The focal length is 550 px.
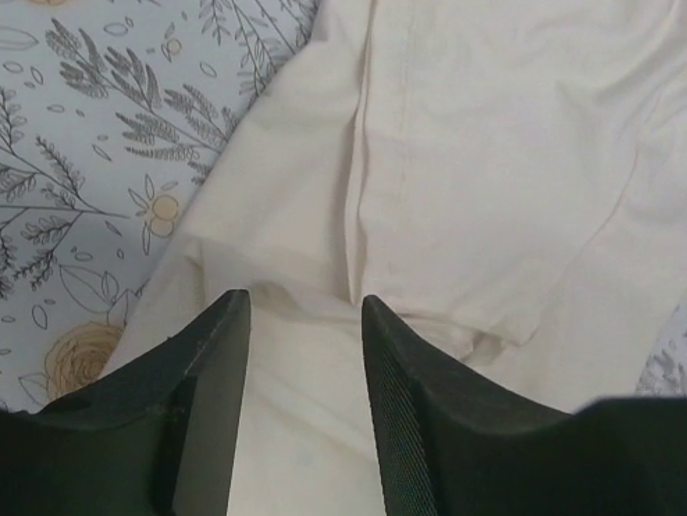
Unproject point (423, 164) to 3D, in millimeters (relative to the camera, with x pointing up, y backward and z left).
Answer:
(43, -251, -36)

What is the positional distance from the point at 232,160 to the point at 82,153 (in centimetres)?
6.0

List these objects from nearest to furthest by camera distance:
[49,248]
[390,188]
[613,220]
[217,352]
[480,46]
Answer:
[217,352] < [49,248] < [390,188] < [480,46] < [613,220]

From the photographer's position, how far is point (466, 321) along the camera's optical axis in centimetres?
26.1

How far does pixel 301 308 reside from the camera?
0.24 m

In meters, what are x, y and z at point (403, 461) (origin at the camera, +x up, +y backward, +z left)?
(-0.032, -0.088, -0.009)

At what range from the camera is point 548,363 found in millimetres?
295

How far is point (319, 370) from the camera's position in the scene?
245mm

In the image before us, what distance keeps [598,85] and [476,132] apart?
8.5 cm

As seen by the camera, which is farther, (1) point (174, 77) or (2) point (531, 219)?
(2) point (531, 219)

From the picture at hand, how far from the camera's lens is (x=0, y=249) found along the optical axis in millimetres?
200

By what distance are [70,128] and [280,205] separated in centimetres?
9.1

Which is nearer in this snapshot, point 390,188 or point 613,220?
point 390,188

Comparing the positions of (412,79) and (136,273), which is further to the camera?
(412,79)

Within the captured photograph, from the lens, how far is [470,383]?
0.289 ft

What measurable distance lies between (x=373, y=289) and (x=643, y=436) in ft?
0.64

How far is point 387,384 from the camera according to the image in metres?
0.10

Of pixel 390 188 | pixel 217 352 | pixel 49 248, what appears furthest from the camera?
pixel 390 188

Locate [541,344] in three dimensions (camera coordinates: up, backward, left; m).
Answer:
(-0.045, -0.293, -0.103)

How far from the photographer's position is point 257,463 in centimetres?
23.9

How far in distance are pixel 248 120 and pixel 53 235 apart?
0.298ft

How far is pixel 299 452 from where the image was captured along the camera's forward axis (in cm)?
24.6

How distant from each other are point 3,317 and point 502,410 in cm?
19.9
